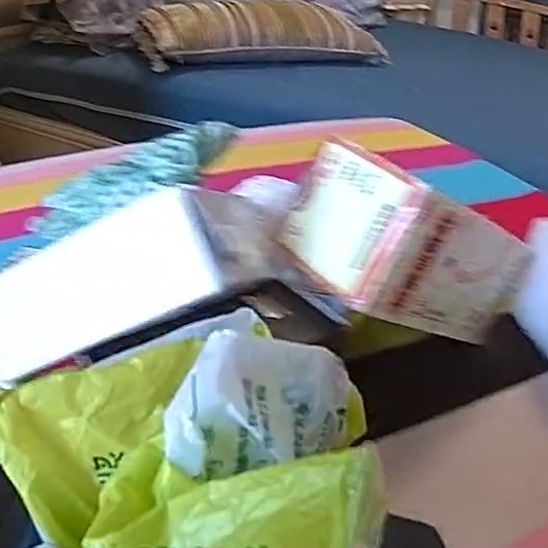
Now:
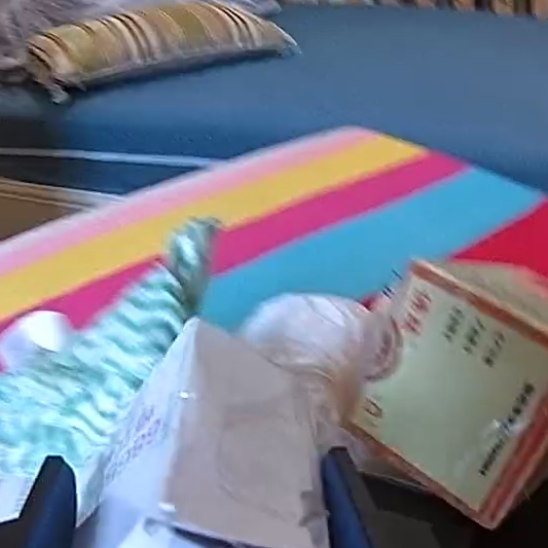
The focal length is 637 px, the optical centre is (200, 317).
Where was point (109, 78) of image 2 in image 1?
[207, 57]
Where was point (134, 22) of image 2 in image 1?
[239, 10]
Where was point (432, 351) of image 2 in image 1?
[333, 188]
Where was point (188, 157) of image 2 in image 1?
hidden
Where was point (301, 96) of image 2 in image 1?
[379, 101]
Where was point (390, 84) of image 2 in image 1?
[463, 105]
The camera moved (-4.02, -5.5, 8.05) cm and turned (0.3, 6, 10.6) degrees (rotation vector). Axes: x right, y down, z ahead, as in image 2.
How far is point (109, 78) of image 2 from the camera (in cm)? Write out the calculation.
Match in image 1: (207, 57)
Lens distortion: too large to triangulate
Estimated depth ≈ 123.2 cm
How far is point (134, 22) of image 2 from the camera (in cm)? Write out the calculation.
Match in image 1: (239, 10)
Lens distortion: too large to triangulate
Estimated depth ≈ 126.3 cm
